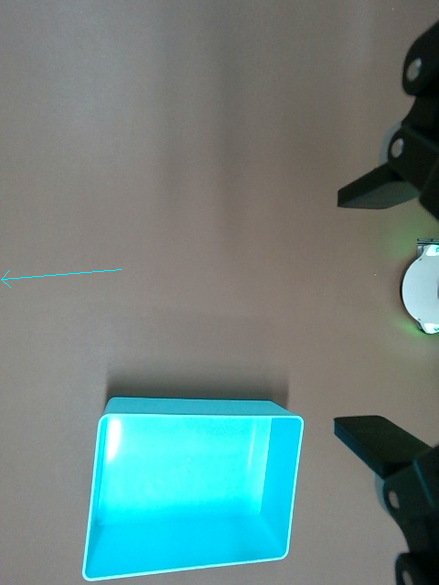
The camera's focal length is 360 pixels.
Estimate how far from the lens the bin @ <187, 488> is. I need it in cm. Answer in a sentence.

The bin @ <187, 488> lies at roughly 63.5 cm from the camera.

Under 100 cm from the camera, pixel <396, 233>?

yes

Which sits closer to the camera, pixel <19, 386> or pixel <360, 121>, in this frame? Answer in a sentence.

For pixel <19, 386> versus pixel <360, 121>, closer to the camera is pixel <19, 386>.

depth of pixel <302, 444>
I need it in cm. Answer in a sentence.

Relative to the camera, pixel <302, 444> sits at a depth of 69.3 cm.

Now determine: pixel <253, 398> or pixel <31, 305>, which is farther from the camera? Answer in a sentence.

Of pixel <253, 398> and pixel <31, 305>, the more remote from the camera is pixel <253, 398>.

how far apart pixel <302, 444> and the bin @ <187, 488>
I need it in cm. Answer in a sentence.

Pixel <302, 444> and the bin @ <187, 488> are 23.3 cm apart.

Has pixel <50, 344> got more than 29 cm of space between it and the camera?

yes

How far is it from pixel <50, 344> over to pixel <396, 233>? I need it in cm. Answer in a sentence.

The distance separating pixel <50, 344> and pixel <396, 233> is roughly 69.0 cm.

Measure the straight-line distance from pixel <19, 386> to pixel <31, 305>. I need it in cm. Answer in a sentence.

Pixel <19, 386> and pixel <31, 305> are 12.9 cm apart.

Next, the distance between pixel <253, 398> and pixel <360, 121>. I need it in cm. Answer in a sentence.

Measured in 3D, the distance from pixel <253, 398> to pixel <360, 121> is 58.1 cm.

